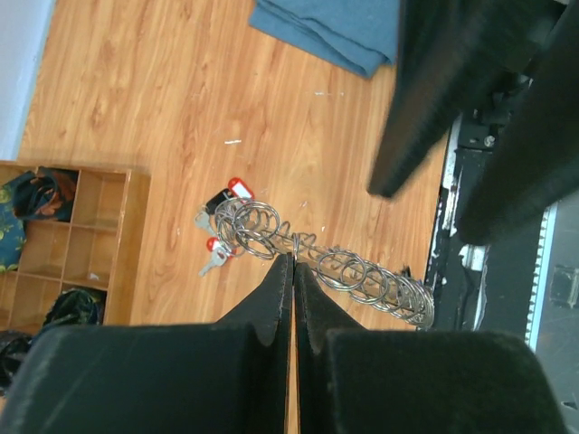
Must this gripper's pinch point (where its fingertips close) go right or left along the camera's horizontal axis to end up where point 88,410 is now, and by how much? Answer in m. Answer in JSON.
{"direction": "left", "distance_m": 0.017}

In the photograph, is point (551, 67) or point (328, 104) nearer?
point (551, 67)

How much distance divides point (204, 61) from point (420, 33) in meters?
0.536

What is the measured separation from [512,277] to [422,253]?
0.105 metres

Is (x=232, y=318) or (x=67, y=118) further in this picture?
(x=67, y=118)

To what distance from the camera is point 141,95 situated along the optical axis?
572 mm

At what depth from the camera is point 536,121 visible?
81 millimetres

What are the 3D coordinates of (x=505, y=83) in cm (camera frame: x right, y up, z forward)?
(25.2, 16.4, 41.9)

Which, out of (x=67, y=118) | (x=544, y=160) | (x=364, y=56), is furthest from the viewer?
(x=67, y=118)

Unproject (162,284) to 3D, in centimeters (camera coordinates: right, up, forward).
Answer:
(-19.8, -9.6, 52.5)

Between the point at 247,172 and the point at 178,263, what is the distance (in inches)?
6.66

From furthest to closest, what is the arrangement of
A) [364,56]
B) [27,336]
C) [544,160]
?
[27,336] → [364,56] → [544,160]

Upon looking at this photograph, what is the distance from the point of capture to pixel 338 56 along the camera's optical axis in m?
0.492

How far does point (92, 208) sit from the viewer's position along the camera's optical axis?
551mm

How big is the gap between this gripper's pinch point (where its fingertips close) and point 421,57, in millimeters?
93

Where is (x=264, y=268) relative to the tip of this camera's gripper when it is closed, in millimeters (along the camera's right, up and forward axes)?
(-41, -49, 341)

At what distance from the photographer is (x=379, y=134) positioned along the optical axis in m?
0.473

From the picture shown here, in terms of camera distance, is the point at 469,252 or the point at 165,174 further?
the point at 165,174

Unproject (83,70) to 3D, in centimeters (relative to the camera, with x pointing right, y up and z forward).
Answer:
(-36.8, 26.1, 60.8)

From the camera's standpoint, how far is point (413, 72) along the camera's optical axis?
0.277 ft

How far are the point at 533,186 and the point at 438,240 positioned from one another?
0.389 meters

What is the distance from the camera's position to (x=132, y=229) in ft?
1.703

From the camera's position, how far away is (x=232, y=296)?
1.629 feet

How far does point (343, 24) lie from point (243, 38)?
156 mm

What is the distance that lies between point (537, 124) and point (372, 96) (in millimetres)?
428

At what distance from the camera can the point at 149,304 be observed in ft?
1.727

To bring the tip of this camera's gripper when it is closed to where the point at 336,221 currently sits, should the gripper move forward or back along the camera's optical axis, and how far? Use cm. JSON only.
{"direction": "forward", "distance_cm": 32.4}
